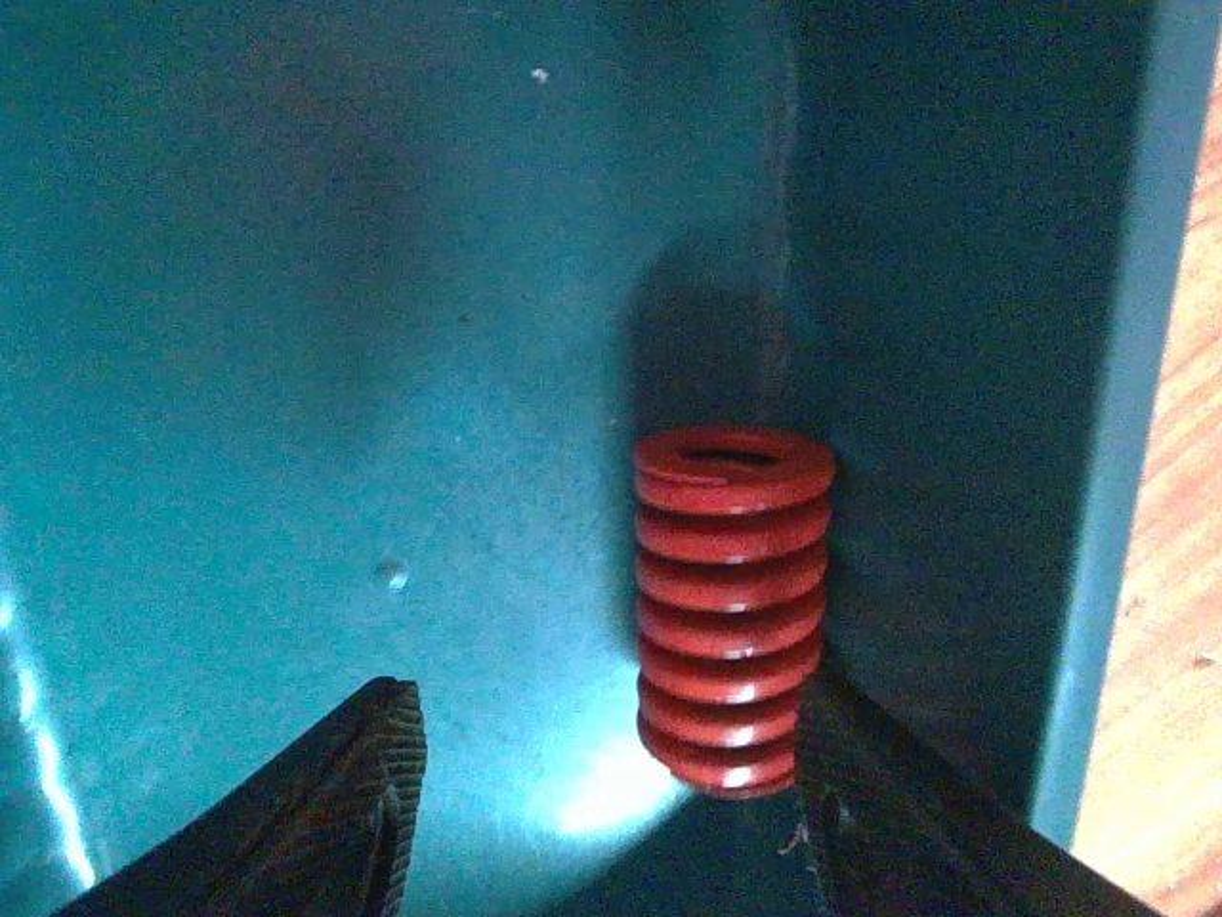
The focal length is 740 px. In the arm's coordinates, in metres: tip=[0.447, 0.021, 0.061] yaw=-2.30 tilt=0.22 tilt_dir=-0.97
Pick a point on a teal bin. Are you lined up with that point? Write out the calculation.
Teal bin: at (363, 276)
Going straight down, the gripper lands at: (603, 586)
Gap right in the picture ~ -0.037 m
Gap up in the picture ~ 0.054 m
Picture right, in the arm's axes = (cos(yaw), sin(yaw)) = (cos(-2.30), sin(-2.30)) = (-0.666, -0.746)
Picture up, in the arm's axes = (-sin(yaw), cos(yaw)) = (0.746, -0.666)
Move = gap right * picture right + gap up * picture up = -0.037 * (-0.666, -0.746) + 0.054 * (0.746, -0.666) = (0.065, -0.008) m
Goal = tip + move = (0.447, 0.021) + (0.065, -0.008) = (0.512, 0.013) m
Distance to move = sqrt(0.065**2 + (-0.008)**2) = 0.065 m
Lined up (within 0.02 m)? 0.065 >= 0.02, so no
